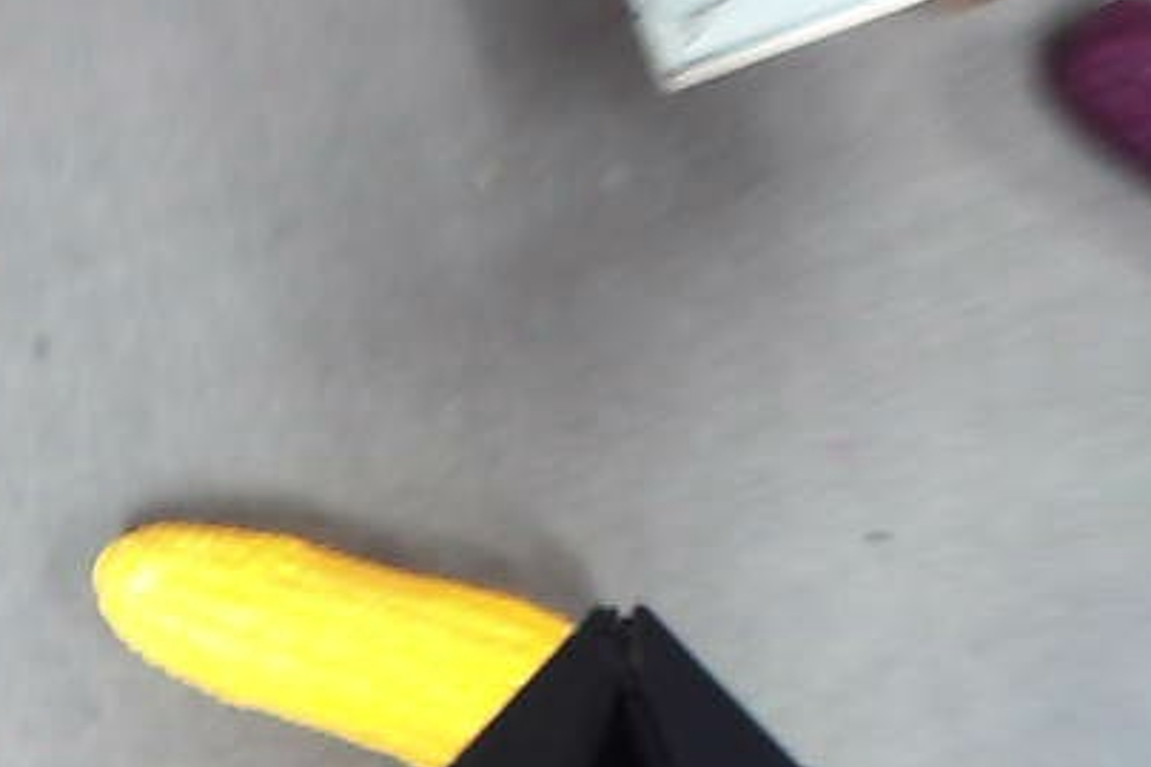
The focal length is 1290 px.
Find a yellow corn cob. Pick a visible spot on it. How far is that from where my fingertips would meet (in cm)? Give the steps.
Where the fingertips would meet: at (630, 701), depth ≈ 12.3 cm
Yellow corn cob: at (391, 660), depth ≈ 30.0 cm
Forward = object depth - fingertip depth = 30.0 - 12.3 = 17.7 cm
Right of the fingertips ≈ -5.4 cm
Down from the fingertips ≈ 3.3 cm
Total distance = √(forward² + right² + down²) = √(17.7² + (-5.4)² + 3.3²) = 18.8 cm
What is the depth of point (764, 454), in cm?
34.4
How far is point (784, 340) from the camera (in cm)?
34.7
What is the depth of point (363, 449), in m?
0.35
